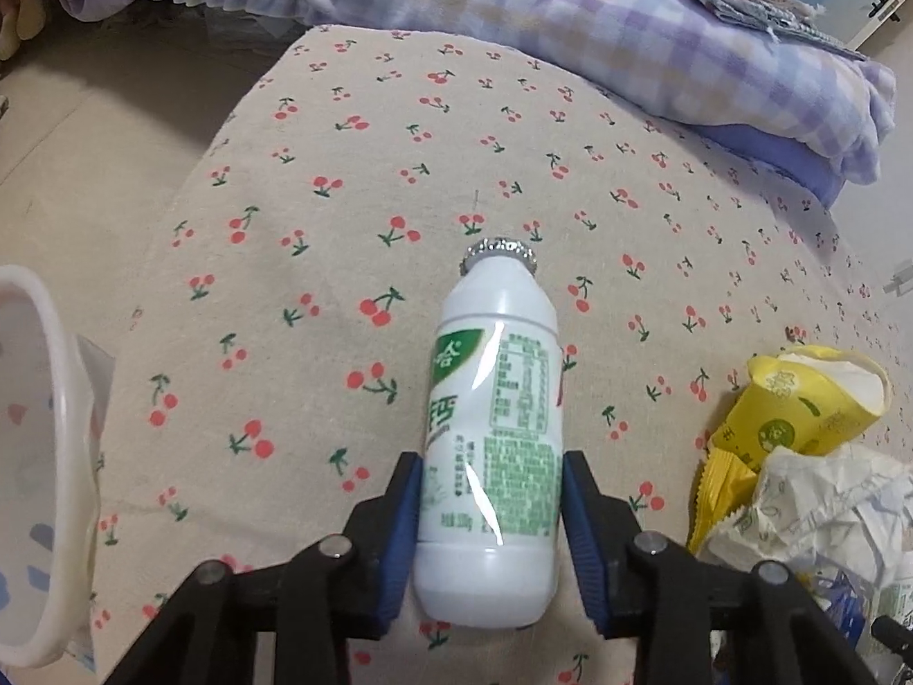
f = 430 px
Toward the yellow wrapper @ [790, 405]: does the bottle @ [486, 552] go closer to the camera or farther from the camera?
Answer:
Farther.
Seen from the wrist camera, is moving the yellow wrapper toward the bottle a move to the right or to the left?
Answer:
Left.
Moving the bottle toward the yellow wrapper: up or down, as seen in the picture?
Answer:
Up.
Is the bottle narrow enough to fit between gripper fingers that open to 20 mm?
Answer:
No.
